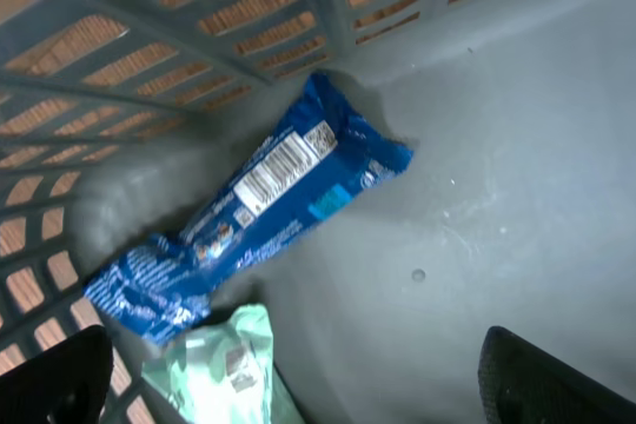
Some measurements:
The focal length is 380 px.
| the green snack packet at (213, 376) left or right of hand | Left |
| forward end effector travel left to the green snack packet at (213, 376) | 3 inches |
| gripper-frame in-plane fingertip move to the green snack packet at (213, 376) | Left 2 inches, down 4 inches |
